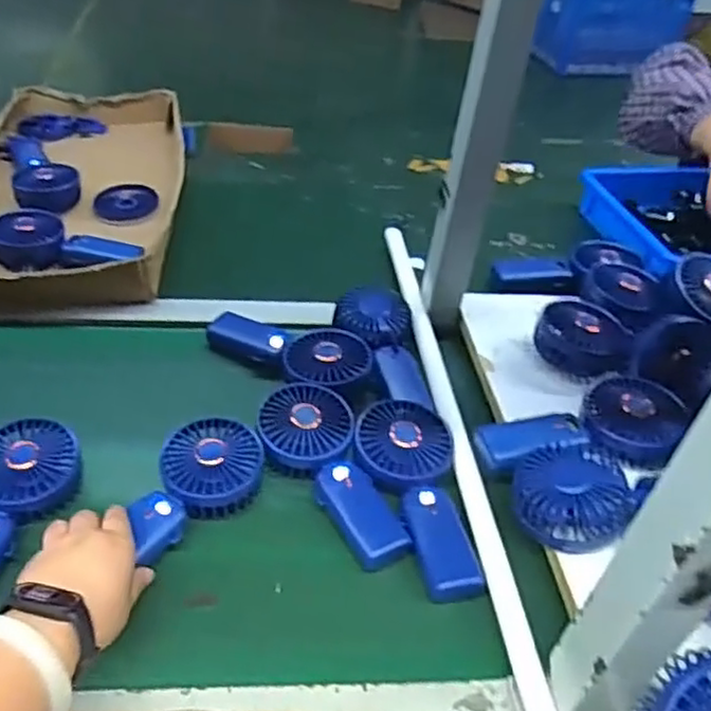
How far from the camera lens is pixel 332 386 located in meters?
0.677

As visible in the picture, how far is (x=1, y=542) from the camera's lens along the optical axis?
0.518 metres

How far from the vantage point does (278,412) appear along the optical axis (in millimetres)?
632

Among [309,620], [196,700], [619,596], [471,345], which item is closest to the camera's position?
[619,596]

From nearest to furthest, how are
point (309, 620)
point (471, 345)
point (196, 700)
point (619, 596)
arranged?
point (619, 596)
point (196, 700)
point (309, 620)
point (471, 345)

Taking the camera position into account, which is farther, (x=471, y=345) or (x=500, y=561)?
(x=471, y=345)

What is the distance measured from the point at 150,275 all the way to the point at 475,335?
36.5cm

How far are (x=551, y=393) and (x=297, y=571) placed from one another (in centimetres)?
29.7

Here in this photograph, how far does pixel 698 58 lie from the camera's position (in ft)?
3.579

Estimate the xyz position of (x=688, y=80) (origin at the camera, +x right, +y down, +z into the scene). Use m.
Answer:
(0.481, -0.400, 1.071)

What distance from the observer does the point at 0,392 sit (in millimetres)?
754

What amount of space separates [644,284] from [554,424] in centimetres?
25.9

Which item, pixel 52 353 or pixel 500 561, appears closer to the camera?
pixel 500 561

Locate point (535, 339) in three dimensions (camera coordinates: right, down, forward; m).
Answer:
(0.185, -0.017, 0.747)

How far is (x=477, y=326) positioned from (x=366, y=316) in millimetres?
128

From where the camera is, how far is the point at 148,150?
103.3cm

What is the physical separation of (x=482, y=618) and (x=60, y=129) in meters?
0.939

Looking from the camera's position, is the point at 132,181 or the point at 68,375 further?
the point at 132,181

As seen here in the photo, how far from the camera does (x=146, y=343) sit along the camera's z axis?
30.18 inches

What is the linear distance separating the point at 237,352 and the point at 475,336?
0.838 ft

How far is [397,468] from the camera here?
613 millimetres

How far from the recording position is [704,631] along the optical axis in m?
0.549

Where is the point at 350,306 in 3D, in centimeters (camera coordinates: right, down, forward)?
(-0.6, -5.3, 75.8)
